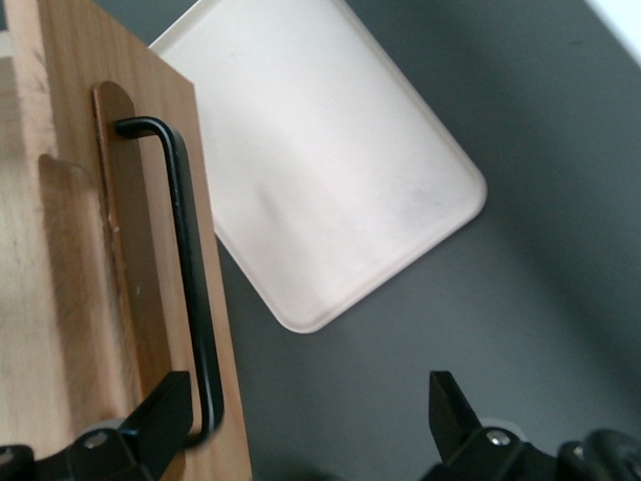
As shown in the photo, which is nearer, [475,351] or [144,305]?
[144,305]

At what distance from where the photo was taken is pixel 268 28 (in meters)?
0.459

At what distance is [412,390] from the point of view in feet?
1.458

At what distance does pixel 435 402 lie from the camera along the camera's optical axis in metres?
0.128

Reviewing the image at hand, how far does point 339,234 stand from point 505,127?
0.682 feet

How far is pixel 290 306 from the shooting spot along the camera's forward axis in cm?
46.6

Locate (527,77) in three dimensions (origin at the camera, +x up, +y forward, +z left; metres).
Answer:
(0.169, 0.409, -0.214)

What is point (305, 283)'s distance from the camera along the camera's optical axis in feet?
1.514

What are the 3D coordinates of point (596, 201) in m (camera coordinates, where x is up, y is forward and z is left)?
(0.040, 0.401, -0.281)

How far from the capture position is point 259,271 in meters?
0.471

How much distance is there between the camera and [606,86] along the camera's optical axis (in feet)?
1.295

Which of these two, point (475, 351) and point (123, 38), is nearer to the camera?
point (123, 38)

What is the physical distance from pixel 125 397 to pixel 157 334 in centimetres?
2.8

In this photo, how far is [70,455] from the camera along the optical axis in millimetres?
92

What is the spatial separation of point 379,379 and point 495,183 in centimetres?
24.9

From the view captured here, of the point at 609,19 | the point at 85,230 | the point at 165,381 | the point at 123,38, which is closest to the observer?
the point at 165,381

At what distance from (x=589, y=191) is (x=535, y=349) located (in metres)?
0.173

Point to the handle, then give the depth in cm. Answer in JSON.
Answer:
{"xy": [191, 272], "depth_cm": 17.2}
